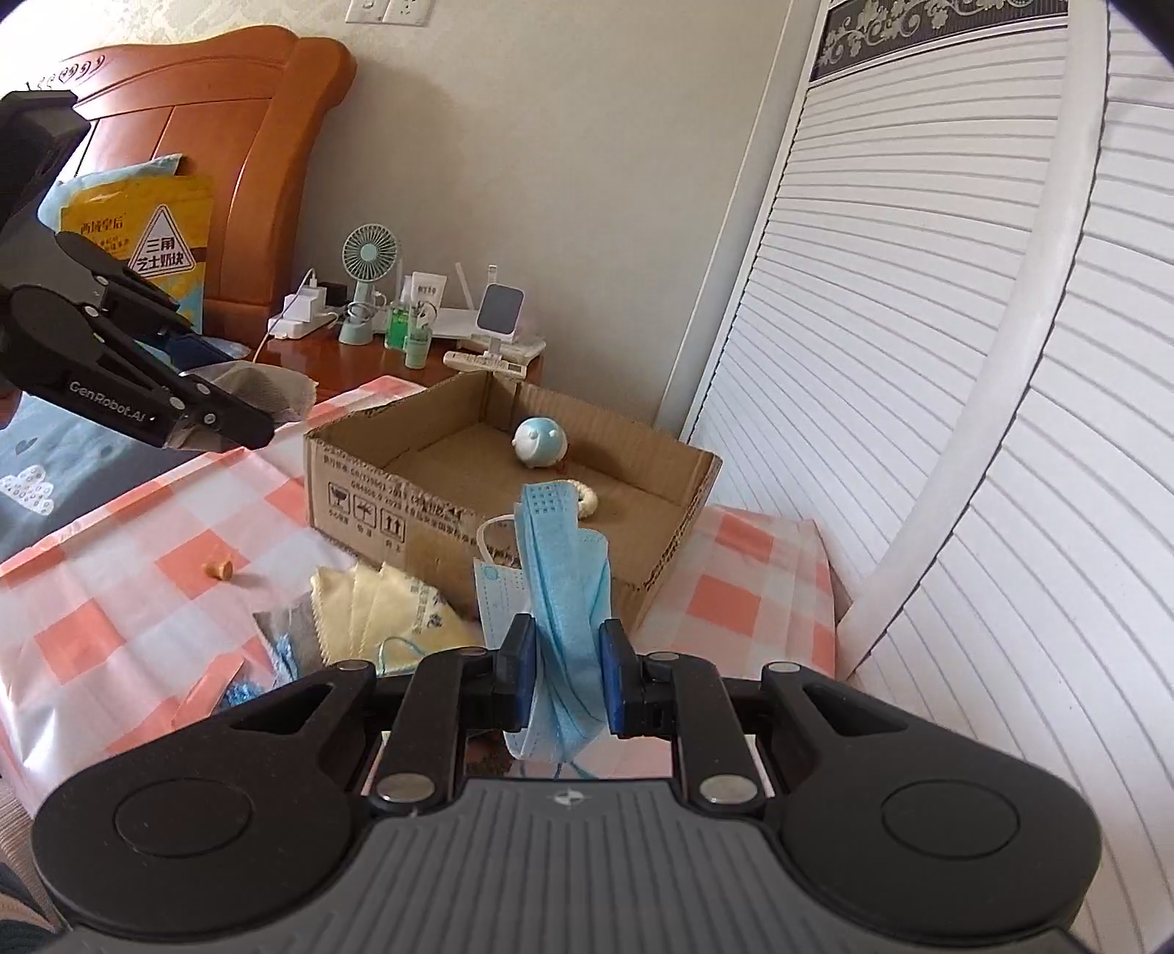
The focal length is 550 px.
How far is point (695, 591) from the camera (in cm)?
42.6
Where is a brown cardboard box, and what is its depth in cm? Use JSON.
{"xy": [365, 478], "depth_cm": 32.8}
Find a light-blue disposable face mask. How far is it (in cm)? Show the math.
Pixel: (564, 561)
Edge pixels: (555, 761), (565, 481)
Apparent span = √((565 − 555)² + (761 − 481)²) = 280 px
Real span ≈ 8.1 cm
Depth = focal length × real span ÷ apparent span = 550 × 8.1 ÷ 280 = 15.9 cm
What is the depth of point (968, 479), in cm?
31.9
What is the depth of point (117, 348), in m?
0.138
